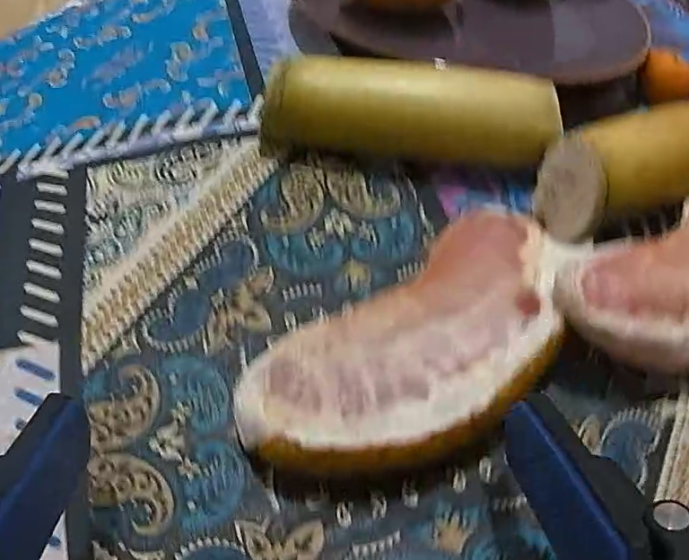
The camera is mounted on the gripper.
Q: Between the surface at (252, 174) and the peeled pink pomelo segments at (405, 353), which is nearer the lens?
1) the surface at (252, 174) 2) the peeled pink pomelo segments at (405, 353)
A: 2
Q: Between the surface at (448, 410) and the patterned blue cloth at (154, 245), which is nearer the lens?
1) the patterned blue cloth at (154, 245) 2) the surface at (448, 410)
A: 2
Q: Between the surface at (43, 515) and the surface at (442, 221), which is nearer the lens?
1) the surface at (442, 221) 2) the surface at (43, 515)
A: 2
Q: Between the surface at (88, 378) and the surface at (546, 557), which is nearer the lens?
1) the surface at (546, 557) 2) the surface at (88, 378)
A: 1
